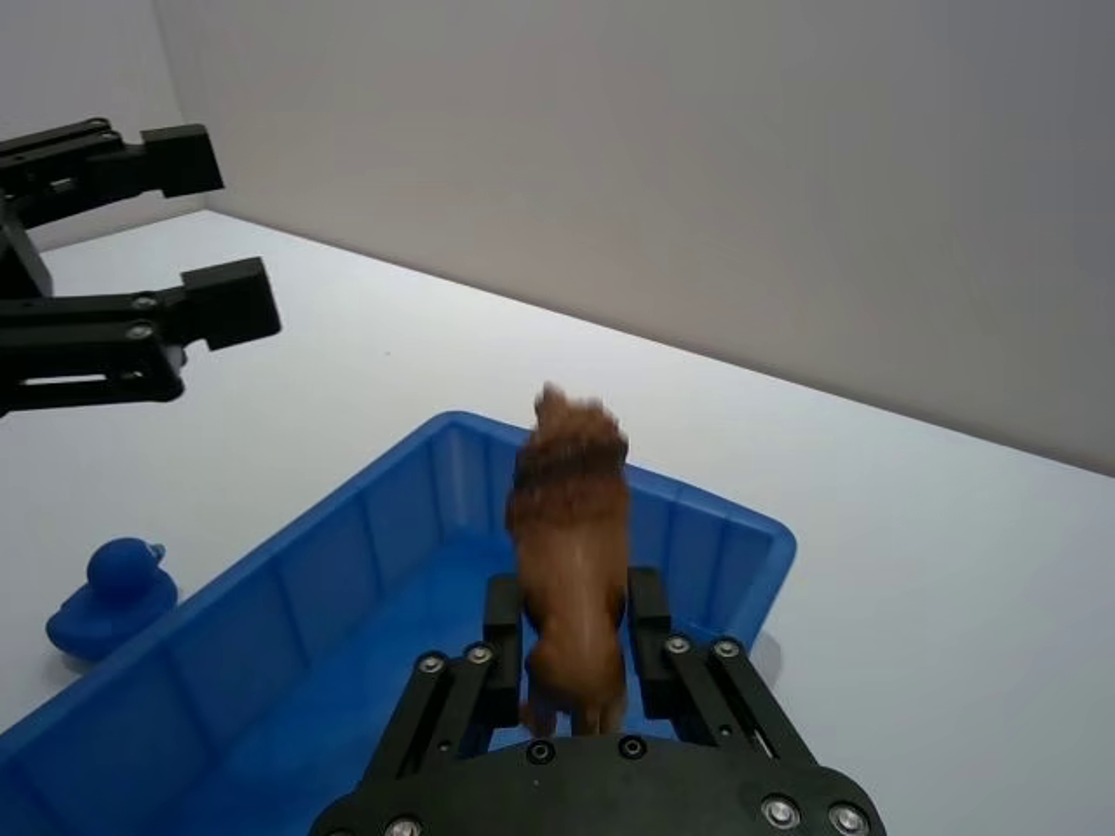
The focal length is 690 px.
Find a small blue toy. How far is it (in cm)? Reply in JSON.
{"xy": [110, 598], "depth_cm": 30.0}
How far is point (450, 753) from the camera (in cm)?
11.8
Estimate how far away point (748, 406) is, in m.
0.467
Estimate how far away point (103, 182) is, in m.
0.199
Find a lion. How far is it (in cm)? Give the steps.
Pixel: (572, 556)
Edge pixels: (518, 559), (628, 559)
Apparent size = 628 − 518 = 110 px
Physical size ≈ 2.7 cm
Distance = focal length × physical size ÷ apparent size = 690 × 2.7 ÷ 110 = 16.9 cm
